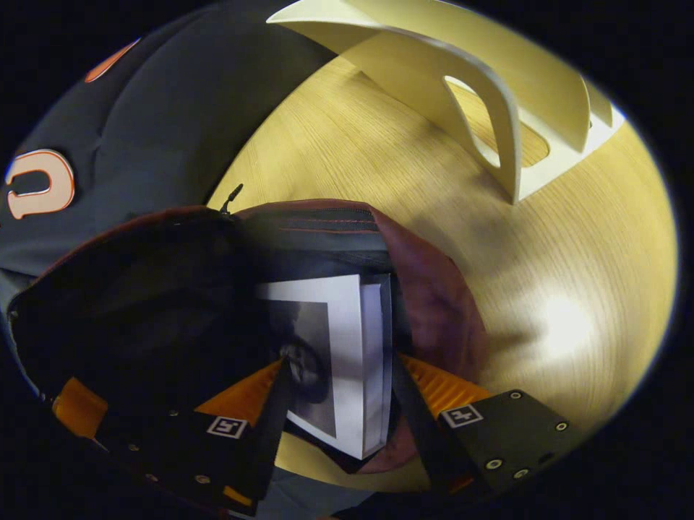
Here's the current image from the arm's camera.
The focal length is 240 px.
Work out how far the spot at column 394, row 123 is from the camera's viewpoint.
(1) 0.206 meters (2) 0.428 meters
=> (1) 0.206 meters
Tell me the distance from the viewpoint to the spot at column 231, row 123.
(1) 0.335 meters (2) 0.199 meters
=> (1) 0.335 meters
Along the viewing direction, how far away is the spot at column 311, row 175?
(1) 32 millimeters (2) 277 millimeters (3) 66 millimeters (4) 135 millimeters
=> (2) 277 millimeters
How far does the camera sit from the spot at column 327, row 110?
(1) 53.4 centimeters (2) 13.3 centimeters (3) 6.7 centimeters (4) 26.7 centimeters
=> (4) 26.7 centimeters
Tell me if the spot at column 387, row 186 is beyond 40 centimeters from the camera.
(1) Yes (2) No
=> (2) No
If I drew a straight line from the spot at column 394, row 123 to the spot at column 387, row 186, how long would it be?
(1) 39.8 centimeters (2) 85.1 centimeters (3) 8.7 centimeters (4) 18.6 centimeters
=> (3) 8.7 centimeters
